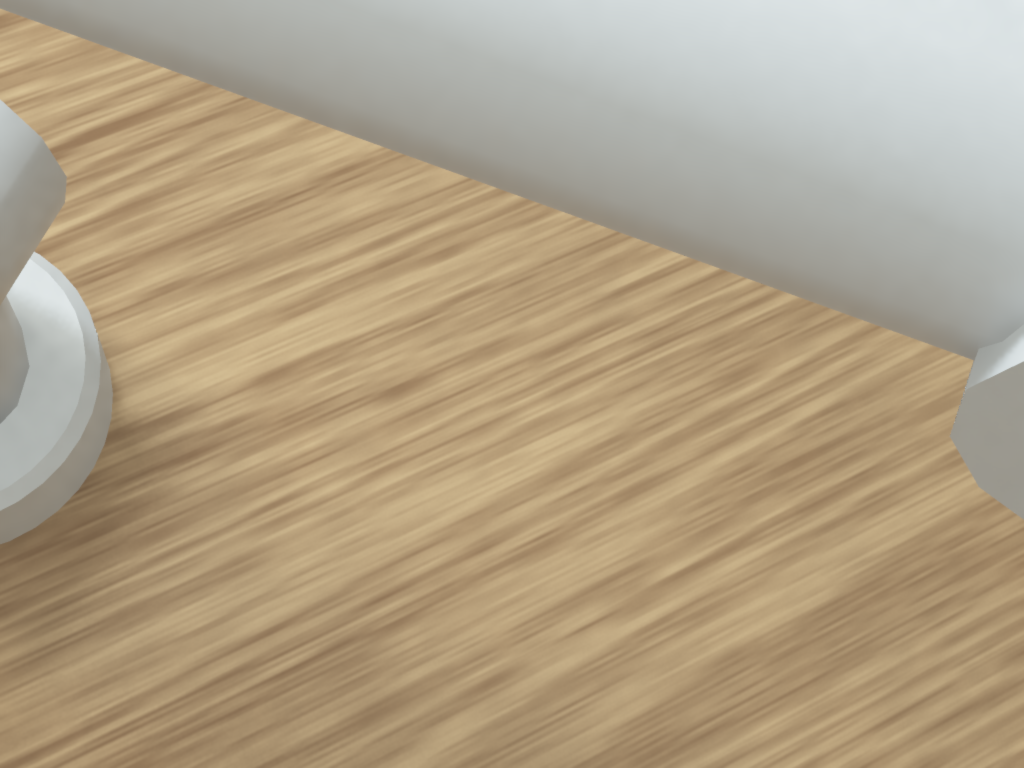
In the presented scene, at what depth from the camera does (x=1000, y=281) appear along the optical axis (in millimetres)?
219

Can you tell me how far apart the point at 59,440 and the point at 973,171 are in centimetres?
31.5

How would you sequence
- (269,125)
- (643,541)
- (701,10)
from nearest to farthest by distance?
(701,10) < (643,541) < (269,125)

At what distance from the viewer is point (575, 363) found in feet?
1.69

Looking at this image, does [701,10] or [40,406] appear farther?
[40,406]

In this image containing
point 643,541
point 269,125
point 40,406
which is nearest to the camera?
point 40,406

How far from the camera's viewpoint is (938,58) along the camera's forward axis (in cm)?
20.9

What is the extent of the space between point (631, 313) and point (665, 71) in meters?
0.32

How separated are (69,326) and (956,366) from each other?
30.3 centimetres

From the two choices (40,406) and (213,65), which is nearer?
(213,65)

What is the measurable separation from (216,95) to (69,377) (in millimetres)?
135

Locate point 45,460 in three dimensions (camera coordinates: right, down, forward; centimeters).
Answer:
(-14.0, 2.3, 44.7)

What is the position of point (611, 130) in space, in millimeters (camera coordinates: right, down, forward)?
(14, -36, 211)

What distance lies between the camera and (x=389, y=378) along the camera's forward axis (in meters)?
0.51

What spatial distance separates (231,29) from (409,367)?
302 millimetres

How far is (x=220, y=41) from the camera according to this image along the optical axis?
0.695ft

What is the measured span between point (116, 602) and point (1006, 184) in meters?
0.34

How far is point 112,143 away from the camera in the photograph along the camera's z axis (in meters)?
0.53

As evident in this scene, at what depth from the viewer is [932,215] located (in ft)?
0.70

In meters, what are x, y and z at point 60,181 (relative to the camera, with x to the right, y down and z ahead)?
(-0.118, -0.053, 0.391)

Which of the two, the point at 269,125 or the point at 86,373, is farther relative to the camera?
the point at 269,125

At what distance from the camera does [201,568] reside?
47.4 cm

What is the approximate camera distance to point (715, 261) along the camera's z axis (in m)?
0.23
